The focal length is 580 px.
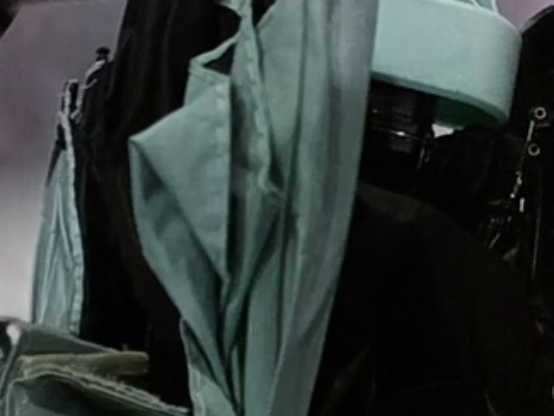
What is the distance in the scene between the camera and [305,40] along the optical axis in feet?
0.246

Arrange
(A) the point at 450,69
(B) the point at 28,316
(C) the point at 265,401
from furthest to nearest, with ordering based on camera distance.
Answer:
(B) the point at 28,316, (A) the point at 450,69, (C) the point at 265,401

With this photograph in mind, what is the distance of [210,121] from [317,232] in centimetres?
2.0

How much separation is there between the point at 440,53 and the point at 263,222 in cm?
7.2

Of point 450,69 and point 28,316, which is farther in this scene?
point 28,316

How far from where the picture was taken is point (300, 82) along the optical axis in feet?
0.244

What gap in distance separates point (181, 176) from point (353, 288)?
37mm

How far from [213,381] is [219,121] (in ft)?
0.110

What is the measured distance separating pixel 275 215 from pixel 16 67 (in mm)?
515

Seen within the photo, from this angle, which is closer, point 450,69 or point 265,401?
point 265,401

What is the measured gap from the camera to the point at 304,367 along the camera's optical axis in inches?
2.82

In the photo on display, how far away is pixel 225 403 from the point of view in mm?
71

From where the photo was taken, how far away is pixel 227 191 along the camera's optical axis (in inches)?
2.96

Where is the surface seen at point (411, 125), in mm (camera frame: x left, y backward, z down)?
(-30, -128, -18)

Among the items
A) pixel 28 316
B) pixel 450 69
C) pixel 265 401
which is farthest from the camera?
pixel 28 316

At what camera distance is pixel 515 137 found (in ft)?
0.402

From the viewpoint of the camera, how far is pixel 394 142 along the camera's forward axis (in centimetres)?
12.9

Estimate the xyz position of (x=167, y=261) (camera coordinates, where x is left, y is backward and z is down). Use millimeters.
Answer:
(14, -76, 7)

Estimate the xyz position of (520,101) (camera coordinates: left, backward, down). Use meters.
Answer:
(-0.057, -0.127, -0.024)

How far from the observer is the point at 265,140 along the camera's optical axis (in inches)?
2.94

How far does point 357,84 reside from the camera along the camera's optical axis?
75 millimetres
